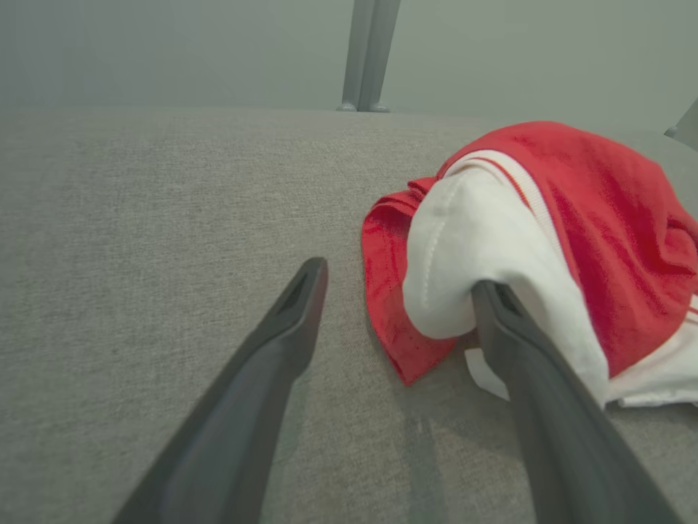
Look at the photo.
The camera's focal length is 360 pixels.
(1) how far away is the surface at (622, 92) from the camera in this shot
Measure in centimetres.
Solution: 79.4 cm
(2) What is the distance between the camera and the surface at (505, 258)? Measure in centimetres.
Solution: 9.6 cm
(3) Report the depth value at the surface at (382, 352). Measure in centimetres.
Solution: 15.4 cm
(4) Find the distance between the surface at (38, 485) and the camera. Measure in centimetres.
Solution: 11.2 cm
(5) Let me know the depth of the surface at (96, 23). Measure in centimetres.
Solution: 44.6 cm
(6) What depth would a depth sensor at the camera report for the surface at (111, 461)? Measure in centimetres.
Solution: 11.9 cm
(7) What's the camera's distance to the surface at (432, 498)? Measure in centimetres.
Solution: 12.2 cm
